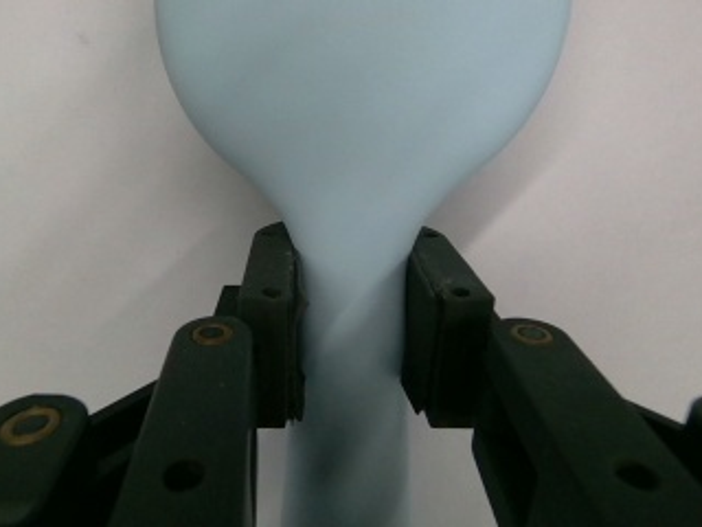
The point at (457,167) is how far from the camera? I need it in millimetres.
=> Roughly 78 millimetres from the viewpoint.
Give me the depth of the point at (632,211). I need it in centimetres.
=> 13.2 centimetres.
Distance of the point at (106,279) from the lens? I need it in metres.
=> Its depth is about 0.120 metres.
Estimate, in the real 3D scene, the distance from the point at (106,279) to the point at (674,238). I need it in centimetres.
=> I'd say 15.1 centimetres.
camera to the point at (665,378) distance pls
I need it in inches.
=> Maybe 5.3 inches.
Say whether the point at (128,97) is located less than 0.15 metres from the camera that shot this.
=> yes
